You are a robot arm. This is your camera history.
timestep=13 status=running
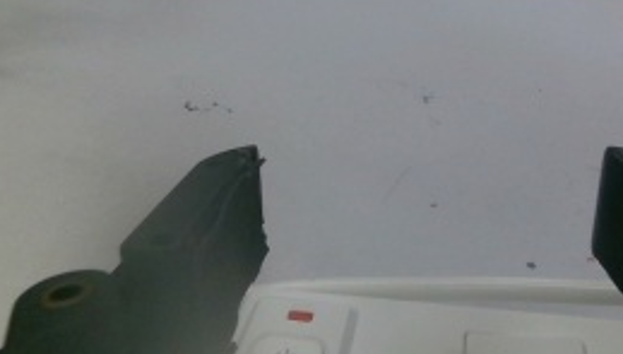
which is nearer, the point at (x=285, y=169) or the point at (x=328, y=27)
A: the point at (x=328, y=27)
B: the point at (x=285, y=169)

B

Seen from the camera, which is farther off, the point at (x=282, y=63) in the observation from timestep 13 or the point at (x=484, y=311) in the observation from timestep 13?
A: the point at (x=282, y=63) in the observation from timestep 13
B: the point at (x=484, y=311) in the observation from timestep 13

A

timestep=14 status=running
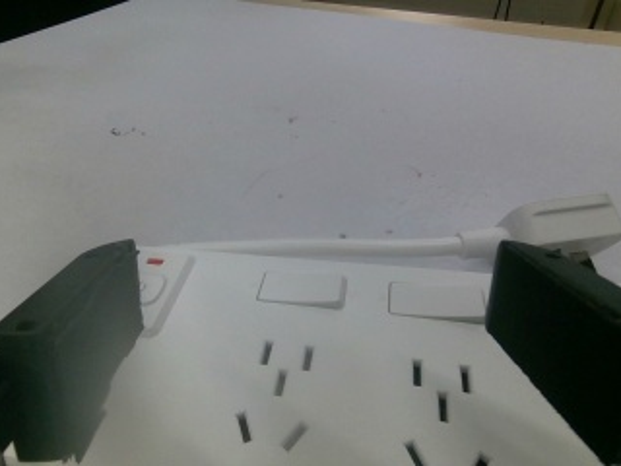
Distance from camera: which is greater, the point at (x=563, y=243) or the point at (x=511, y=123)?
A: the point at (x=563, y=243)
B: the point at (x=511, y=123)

B

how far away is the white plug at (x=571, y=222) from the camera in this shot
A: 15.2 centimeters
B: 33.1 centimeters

A

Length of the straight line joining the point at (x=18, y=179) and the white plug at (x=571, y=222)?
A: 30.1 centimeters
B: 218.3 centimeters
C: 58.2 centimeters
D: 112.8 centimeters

A

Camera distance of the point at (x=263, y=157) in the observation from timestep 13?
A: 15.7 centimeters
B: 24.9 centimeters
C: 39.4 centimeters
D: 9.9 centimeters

B

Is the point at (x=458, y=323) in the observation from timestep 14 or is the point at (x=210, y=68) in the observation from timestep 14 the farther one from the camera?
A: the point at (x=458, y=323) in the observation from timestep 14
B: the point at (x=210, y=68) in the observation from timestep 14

B

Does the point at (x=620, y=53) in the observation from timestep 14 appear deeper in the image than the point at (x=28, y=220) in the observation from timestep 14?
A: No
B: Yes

B

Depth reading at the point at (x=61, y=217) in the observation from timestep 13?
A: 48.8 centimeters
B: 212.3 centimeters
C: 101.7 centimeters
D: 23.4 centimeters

D

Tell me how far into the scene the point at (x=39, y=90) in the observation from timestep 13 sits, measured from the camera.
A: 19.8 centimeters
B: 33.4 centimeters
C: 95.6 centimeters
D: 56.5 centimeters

B

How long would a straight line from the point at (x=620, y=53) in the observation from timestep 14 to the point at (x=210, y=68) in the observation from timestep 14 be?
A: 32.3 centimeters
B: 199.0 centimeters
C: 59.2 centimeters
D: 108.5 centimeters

A

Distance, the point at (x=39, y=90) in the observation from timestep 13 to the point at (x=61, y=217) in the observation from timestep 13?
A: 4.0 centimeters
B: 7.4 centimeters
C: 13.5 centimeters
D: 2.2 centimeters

C

